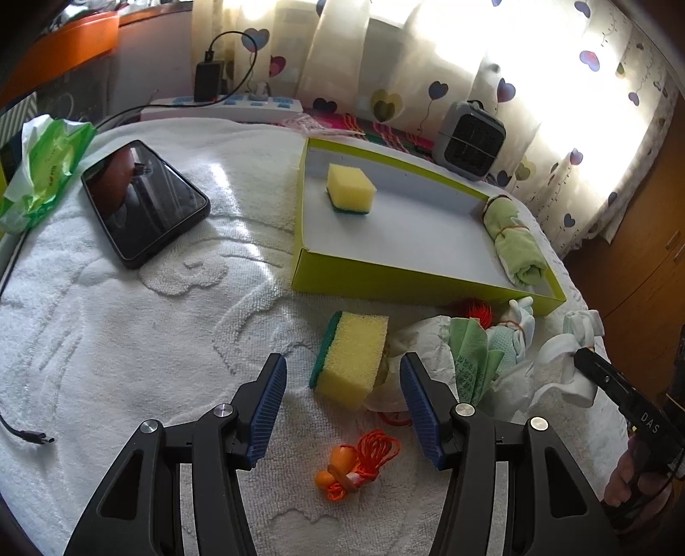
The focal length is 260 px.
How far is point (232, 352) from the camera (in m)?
0.12
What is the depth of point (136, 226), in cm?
13.5
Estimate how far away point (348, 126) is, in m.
0.40
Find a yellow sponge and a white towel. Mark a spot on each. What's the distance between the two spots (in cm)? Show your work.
Yellow sponge: pixel (351, 355), depth: about 11.3 cm
White towel: pixel (129, 325), depth: about 11.1 cm
Gap in the image plane: about 12.3 cm
Depth gap = 11.3 - 11.1 = 0.2 cm
Distance = sqrt(gap in the image plane^2 + depth gap^2) = sqrt(12.3^2 + 0.2^2) = 12.3 cm
